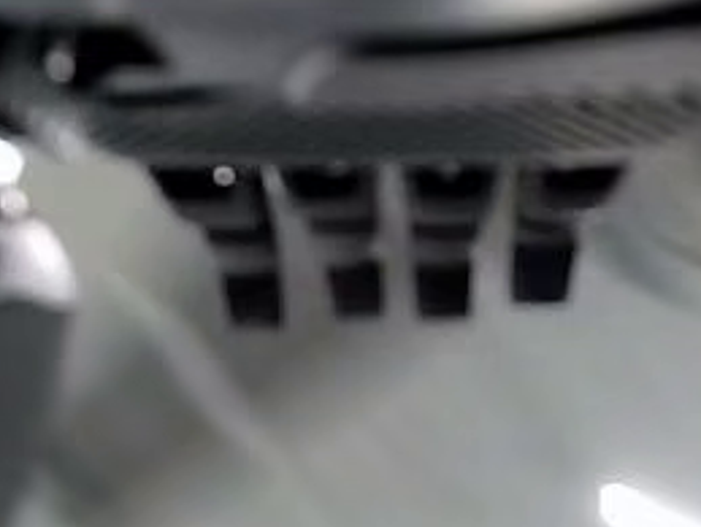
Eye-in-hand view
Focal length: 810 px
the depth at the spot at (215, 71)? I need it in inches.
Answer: roughly 2.5 in
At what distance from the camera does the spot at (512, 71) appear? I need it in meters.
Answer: roughly 0.059 m
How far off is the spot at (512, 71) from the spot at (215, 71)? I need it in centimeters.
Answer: roughly 2.2 cm
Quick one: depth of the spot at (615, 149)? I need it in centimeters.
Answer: roughly 7.6 cm
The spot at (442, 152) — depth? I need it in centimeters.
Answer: roughly 7.5 cm
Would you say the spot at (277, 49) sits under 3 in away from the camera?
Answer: yes
